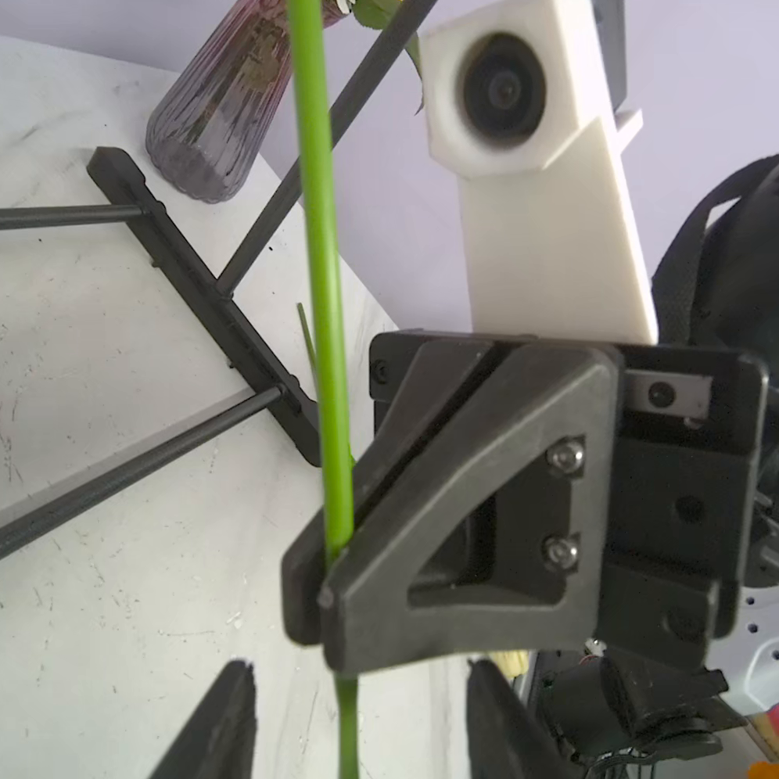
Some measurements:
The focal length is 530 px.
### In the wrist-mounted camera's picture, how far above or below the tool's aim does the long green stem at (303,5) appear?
9.9cm up

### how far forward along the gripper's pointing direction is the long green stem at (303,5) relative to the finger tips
about 2.1cm

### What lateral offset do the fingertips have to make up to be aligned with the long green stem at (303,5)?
0.8cm left

